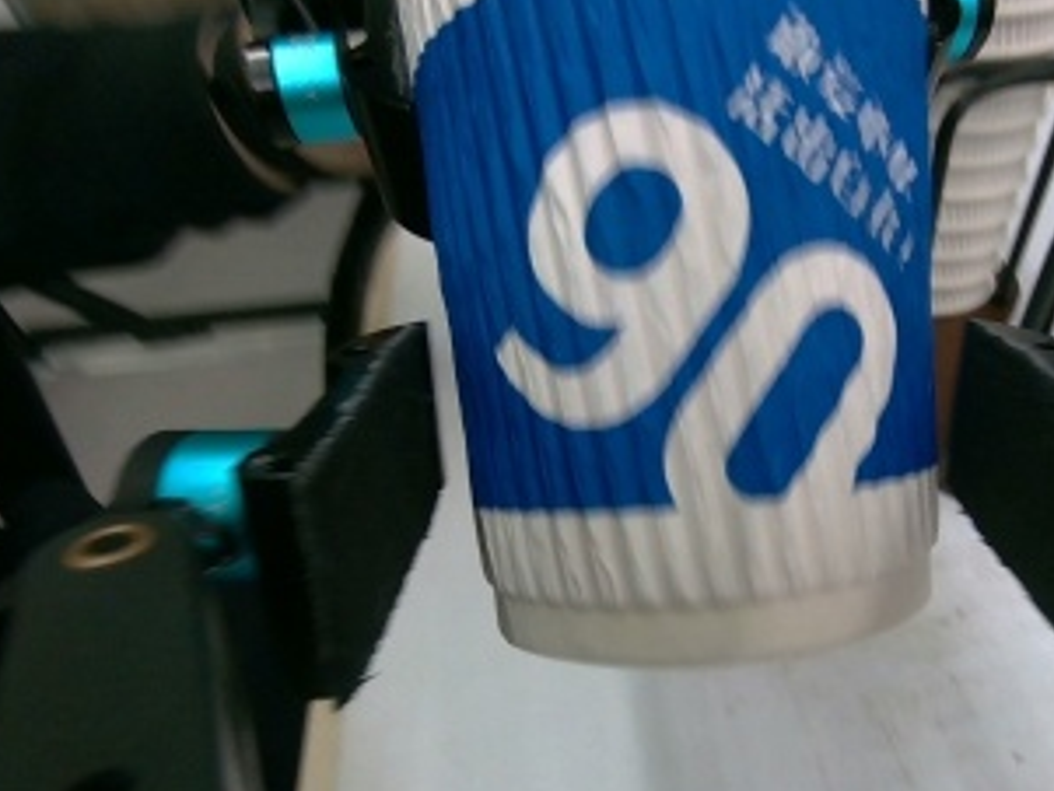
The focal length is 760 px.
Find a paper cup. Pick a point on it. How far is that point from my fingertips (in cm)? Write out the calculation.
Where the fingertips would meet: at (694, 456), depth ≈ 11.2 cm
Paper cup: at (688, 327), depth ≈ 7.7 cm
Ahead = object depth - fingertip depth = 7.7 - 11.2 = -3.5 cm
Right of the fingertips ≈ -0.3 cm
Down from the fingertips ≈ -1.5 cm
Total distance = √(ahead² + right² + down²) = √((-3.5)² + (-0.3)² + (-1.5)²) = 3.8 cm
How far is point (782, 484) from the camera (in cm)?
7.7
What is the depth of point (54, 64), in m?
0.30
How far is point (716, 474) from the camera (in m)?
0.08
